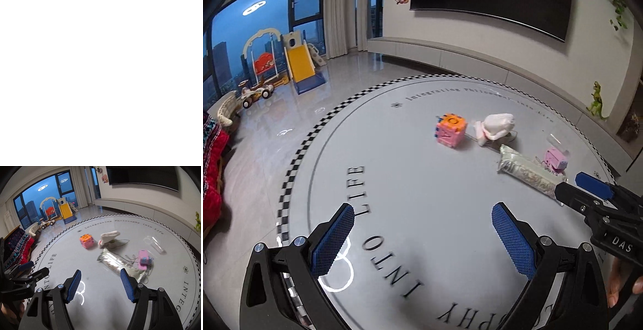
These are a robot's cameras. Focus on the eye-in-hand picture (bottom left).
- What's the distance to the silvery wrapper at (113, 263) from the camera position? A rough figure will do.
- Looks like 19 cm.
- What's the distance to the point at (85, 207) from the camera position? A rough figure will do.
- Looks like 302 cm.
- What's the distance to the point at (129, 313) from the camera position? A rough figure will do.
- Looks like 12 cm.
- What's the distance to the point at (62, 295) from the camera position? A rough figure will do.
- Looks like 6 cm.
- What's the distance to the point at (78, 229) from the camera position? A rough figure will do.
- Looks like 43 cm.
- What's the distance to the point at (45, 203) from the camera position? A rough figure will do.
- Looks like 189 cm.
